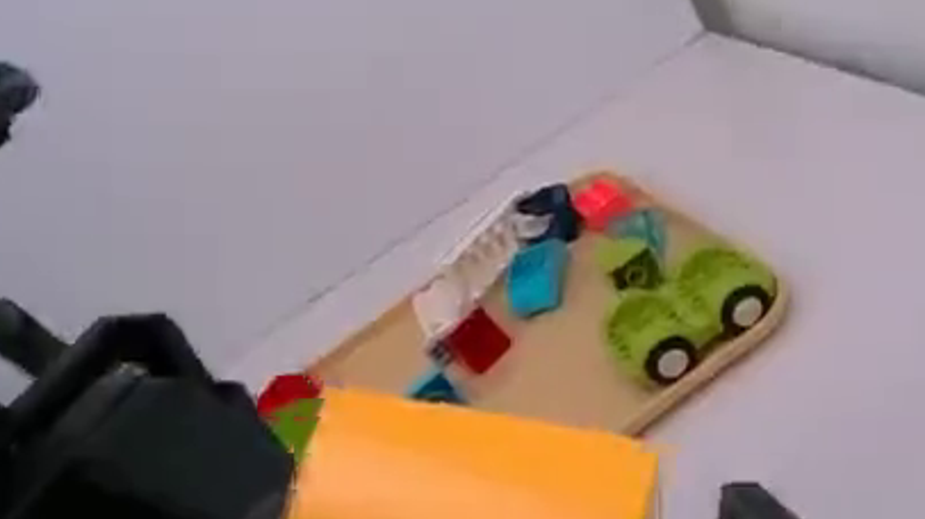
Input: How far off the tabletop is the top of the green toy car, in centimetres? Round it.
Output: 3cm
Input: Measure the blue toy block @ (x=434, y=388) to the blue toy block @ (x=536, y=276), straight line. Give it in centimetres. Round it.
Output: 10cm
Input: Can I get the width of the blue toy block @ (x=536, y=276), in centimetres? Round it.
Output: 4cm
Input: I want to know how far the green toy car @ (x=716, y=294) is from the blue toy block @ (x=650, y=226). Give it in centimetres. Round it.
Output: 11cm
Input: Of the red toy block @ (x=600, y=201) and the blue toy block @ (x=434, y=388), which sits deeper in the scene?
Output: the red toy block
